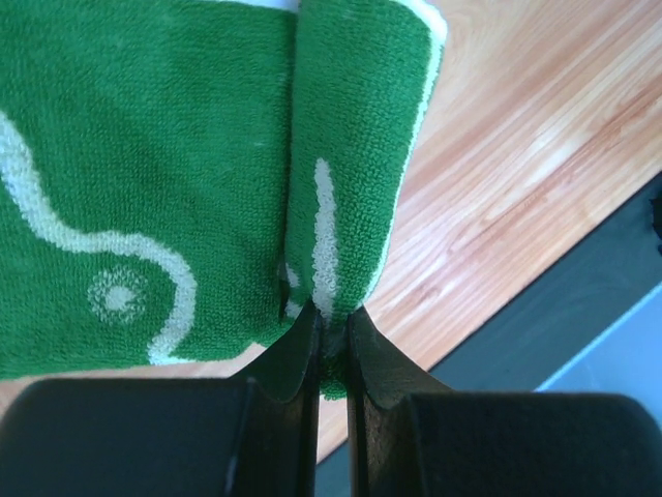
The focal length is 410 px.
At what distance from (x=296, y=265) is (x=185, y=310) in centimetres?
4.5

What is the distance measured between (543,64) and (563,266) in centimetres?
13.9

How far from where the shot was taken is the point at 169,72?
0.121 metres

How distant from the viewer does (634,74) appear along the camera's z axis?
0.209 m

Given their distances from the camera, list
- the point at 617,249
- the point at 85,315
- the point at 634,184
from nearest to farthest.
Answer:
1. the point at 85,315
2. the point at 634,184
3. the point at 617,249

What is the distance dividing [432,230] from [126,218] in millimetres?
139

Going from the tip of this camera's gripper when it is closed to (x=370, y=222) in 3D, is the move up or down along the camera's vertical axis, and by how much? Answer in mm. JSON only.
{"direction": "up", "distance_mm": 29}

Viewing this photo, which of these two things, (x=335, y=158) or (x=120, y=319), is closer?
(x=335, y=158)

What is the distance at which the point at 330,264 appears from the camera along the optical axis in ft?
0.405

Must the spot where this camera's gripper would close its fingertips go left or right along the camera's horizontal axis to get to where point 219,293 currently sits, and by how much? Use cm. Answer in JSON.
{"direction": "left", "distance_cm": 4.2}

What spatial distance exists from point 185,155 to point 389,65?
7.0 cm

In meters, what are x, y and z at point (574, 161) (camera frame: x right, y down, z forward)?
(0.133, -0.051, 0.224)

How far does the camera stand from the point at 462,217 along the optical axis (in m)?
0.210

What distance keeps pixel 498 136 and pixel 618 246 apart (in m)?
0.159

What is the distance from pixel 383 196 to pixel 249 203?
0.050 m

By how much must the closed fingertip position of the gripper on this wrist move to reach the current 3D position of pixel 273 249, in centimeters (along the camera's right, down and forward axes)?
(-2.3, -2.1, 0.0)

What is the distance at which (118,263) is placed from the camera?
136 mm

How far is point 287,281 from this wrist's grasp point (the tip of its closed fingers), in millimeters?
22

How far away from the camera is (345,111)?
114 mm

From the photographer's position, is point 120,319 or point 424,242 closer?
point 120,319

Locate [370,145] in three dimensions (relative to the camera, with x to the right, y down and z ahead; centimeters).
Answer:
(0.9, -3.0, 11.3)

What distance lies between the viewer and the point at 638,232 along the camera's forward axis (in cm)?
28.4

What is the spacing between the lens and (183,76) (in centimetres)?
12.3

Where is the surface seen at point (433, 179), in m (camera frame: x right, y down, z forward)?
(0.045, -0.034, 0.190)

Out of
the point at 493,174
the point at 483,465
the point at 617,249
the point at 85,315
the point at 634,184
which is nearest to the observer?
the point at 483,465

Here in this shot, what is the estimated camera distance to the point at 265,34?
0.419 ft

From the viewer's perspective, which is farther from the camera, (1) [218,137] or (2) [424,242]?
(2) [424,242]
